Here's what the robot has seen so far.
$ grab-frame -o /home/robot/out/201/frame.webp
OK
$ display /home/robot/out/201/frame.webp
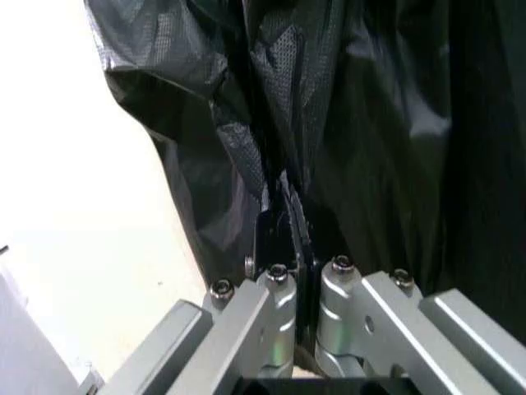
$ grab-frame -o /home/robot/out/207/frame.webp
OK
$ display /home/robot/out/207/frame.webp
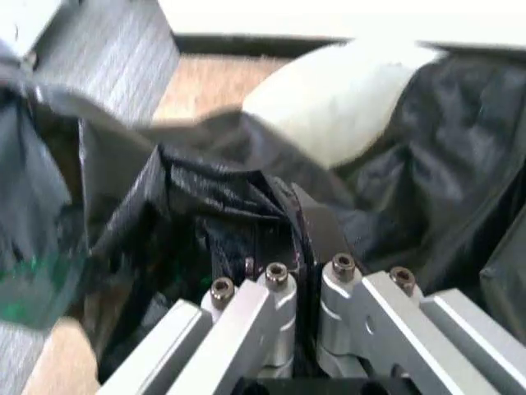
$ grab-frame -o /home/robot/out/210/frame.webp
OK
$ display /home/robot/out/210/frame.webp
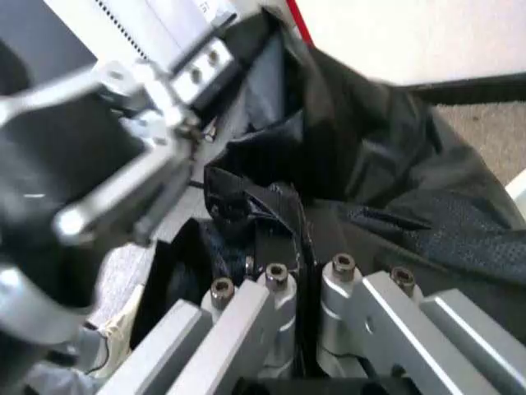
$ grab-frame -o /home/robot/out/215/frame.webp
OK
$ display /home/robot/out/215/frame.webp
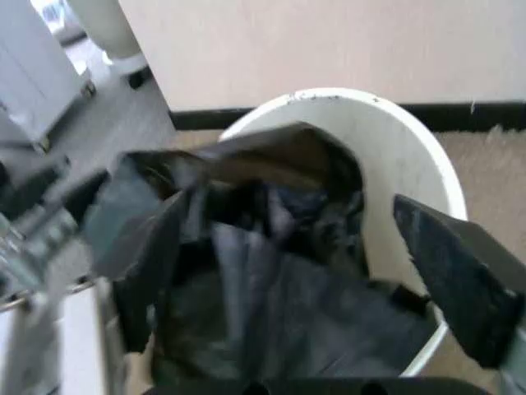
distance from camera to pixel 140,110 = 1027 millimeters
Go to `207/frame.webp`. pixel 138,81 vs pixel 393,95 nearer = pixel 393,95
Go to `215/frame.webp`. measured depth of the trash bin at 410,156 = 259 millimeters
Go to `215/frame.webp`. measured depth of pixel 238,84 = 693 millimeters
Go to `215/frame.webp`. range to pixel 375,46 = 518 millimeters
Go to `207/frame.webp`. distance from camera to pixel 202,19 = 666 millimeters
